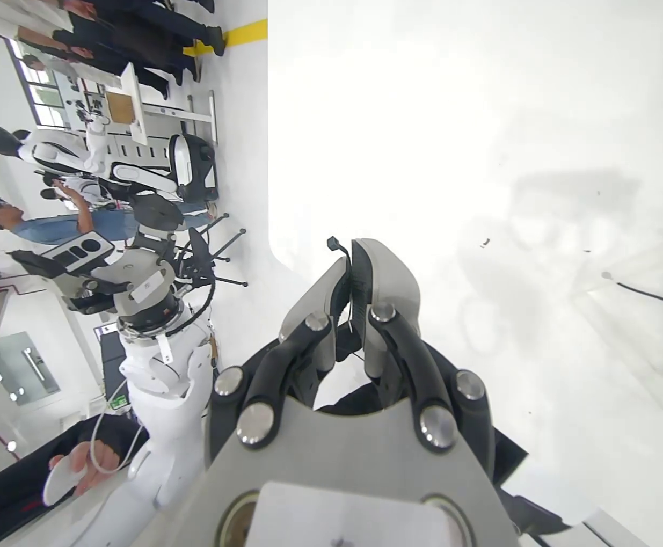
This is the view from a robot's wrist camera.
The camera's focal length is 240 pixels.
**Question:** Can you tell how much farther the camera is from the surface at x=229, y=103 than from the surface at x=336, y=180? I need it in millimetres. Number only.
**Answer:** 1675

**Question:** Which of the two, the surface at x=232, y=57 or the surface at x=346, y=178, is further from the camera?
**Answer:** surface at x=232, y=57

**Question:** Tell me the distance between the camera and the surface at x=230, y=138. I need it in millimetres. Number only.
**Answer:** 2217

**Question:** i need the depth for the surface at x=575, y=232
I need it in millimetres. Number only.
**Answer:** 185

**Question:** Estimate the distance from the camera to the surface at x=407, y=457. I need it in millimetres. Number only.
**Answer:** 55

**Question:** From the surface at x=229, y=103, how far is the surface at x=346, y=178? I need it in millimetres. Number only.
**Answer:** 2348

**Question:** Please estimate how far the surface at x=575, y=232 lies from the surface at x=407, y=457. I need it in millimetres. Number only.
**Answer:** 241

